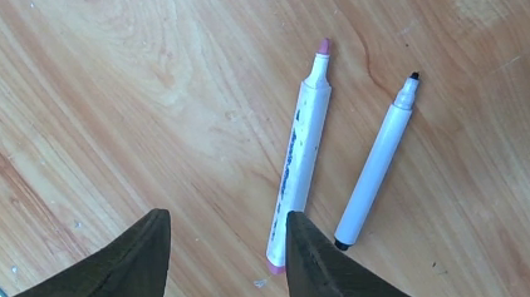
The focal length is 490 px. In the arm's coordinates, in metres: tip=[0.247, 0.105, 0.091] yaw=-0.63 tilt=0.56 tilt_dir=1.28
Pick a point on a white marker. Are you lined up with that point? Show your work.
White marker: pixel (314, 94)
Going straight down, the gripper lands at: (268, 144)
Gap right in the image ≈ 0.020 m
Gap up in the image ≈ 0.027 m
Image right, in the arm's axes = (cos(yaw), sin(yaw)) = (cos(-0.63), sin(-0.63)) = (0.808, -0.589)
Image up, in the arm's axes = (-sin(yaw), cos(yaw)) = (0.589, 0.808)
Move = gap right · image right + gap up · image up = 0.020 · (0.808, -0.589) + 0.027 · (0.589, 0.808) = (0.032, 0.010) m
Target = tip + move = (0.247, 0.105) + (0.032, 0.010) = (0.279, 0.115) m
Distance to move = √(0.032² + 0.010²) = 0.034 m
Lined up (within 0.02 m)? 0.034 ≥ 0.02, so no
